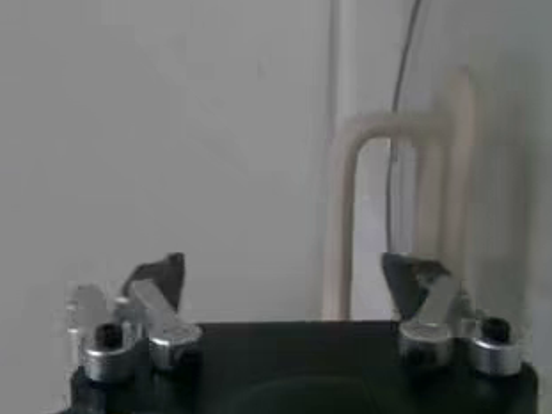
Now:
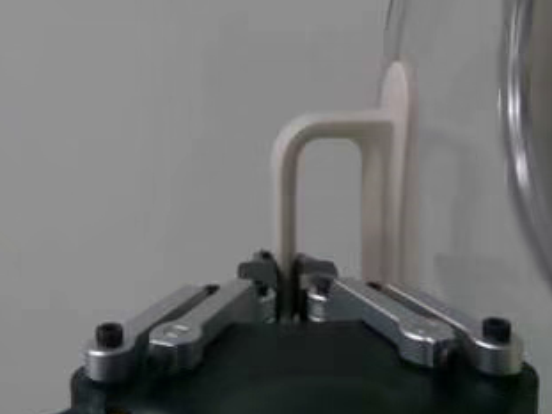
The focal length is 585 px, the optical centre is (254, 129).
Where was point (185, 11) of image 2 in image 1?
out of view
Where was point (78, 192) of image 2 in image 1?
out of view
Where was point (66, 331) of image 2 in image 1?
out of view
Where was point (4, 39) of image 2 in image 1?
out of view
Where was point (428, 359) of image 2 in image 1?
on the gripper
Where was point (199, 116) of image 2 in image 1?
out of view
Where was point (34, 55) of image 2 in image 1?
out of view
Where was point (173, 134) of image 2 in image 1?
out of view
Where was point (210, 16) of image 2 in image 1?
out of view
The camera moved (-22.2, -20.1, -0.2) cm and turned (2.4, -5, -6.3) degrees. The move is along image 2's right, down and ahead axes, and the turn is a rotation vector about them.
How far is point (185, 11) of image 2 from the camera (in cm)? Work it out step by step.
Match in image 1: out of view, so can't triangulate
Depth by eye ~ 52.6 cm
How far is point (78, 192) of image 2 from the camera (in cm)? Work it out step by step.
Match in image 1: out of view, so can't triangulate
Depth by eye ~ 54.4 cm
